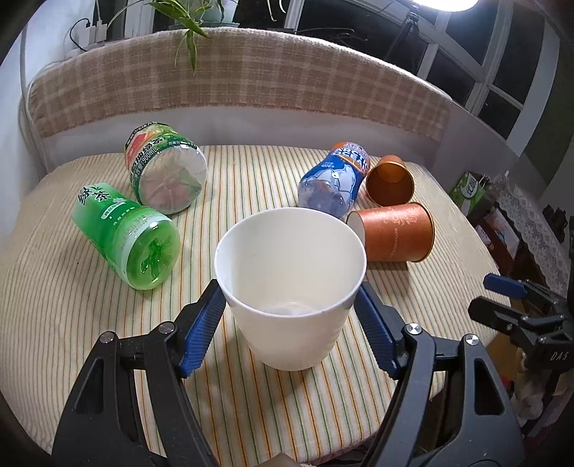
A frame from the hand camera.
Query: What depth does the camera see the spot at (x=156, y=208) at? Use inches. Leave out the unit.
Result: 7.6
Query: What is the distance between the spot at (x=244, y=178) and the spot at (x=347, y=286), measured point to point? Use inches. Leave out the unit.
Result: 8.2
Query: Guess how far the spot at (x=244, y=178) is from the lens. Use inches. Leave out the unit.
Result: 11.1
